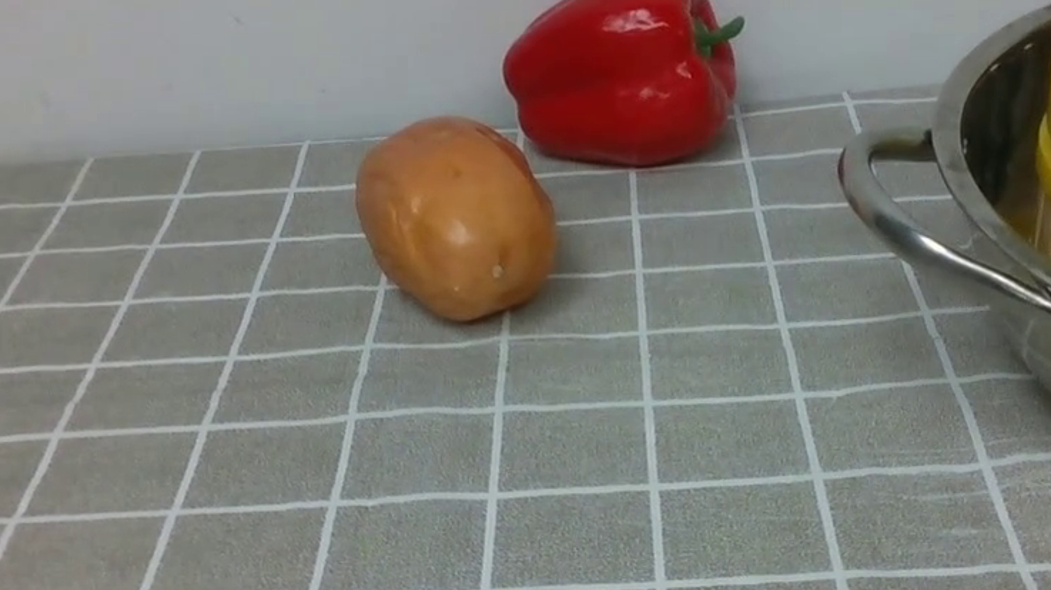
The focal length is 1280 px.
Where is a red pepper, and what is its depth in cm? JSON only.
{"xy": [621, 73], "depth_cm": 49.1}
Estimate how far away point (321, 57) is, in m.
0.55
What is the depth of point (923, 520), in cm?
34.6
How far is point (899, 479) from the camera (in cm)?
36.0
